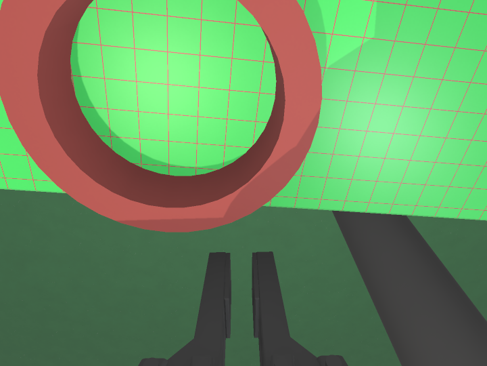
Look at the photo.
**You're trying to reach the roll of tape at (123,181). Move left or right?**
Left

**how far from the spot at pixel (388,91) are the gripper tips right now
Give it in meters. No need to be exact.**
~0.10 meters

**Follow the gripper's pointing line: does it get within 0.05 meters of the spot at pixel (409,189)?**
No

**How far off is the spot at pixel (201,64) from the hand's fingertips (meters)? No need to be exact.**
~0.09 meters

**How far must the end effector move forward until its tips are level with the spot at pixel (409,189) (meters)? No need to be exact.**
~0.02 meters

